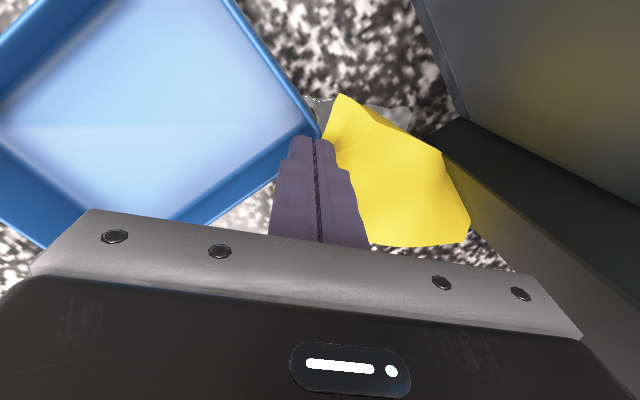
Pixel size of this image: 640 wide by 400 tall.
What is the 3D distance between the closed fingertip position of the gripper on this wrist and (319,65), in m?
0.071

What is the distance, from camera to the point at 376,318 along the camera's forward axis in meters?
0.061

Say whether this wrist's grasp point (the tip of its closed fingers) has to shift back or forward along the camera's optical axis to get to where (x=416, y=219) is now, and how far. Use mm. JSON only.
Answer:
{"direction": "forward", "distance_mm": 54}

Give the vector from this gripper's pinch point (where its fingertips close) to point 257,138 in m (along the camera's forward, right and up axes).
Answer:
(0.044, -0.038, 0.019)

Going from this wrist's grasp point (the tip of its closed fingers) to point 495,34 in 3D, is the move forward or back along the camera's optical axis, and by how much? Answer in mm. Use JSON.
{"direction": "back", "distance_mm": 43}

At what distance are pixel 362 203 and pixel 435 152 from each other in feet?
0.198

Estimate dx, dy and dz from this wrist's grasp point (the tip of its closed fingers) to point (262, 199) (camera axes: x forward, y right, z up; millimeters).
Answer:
(72, -39, -24)

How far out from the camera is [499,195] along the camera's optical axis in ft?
0.540

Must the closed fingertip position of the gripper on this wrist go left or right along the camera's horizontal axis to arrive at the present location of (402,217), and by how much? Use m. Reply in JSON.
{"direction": "right", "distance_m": 0.065}

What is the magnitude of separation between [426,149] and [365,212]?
0.056m

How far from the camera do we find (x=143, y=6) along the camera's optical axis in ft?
0.602

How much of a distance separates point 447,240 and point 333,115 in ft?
0.506

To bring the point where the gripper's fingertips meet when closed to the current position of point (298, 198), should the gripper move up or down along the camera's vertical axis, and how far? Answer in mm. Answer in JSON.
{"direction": "down", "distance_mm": 24}

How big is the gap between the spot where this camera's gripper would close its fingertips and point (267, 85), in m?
0.065

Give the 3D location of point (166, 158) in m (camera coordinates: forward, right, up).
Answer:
(0.227, -0.108, 0.029)

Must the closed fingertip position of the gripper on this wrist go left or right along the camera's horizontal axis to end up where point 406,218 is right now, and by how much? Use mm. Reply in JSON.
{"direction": "right", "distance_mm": 69}

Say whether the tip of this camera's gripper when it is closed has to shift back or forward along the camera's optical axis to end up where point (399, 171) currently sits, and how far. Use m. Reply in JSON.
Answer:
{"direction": "forward", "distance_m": 0.022}

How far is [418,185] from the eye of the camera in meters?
0.222

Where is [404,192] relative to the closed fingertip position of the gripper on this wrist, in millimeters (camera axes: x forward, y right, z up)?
(35, 63, -19)

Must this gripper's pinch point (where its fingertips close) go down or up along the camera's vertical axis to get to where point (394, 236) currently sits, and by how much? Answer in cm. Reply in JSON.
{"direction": "down", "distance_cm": 5.1}
